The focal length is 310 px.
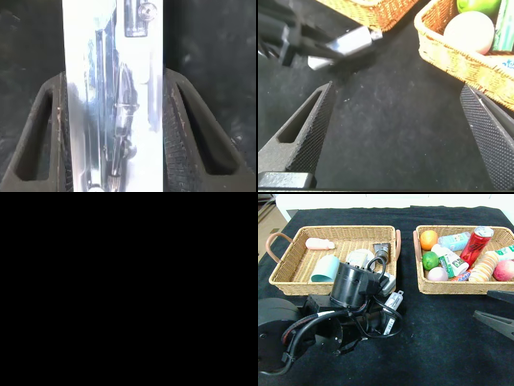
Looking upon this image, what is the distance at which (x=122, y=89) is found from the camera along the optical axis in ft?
0.361

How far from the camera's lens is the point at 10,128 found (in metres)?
0.145

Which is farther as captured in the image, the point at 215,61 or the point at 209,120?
the point at 215,61

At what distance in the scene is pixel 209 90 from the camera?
0.528ft

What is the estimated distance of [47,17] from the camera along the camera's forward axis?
5.69 inches

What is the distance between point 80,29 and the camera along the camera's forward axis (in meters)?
0.106

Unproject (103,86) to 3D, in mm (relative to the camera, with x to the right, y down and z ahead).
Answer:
(-9, -3, 109)

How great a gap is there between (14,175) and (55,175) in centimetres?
1.1

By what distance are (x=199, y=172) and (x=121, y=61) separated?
4.6 cm

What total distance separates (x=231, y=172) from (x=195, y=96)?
3.0cm

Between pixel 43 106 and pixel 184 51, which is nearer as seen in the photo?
pixel 43 106

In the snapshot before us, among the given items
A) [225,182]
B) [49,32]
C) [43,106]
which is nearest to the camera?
[225,182]

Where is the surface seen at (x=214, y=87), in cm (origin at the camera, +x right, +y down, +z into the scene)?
(4.2, -0.4, 16.1)

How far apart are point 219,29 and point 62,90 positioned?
92mm

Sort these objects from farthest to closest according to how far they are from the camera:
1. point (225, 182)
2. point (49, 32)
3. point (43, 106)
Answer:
point (49, 32), point (43, 106), point (225, 182)

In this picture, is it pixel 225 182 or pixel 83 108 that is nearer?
pixel 225 182

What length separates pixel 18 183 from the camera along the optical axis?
7.7 cm

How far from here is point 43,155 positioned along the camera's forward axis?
8.9 cm

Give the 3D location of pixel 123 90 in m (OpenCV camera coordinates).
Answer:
(-0.002, -0.002, 0.110)

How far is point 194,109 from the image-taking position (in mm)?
101

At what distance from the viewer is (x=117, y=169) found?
11.6 centimetres

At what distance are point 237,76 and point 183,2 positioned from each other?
46 mm

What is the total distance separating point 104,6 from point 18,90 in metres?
0.066
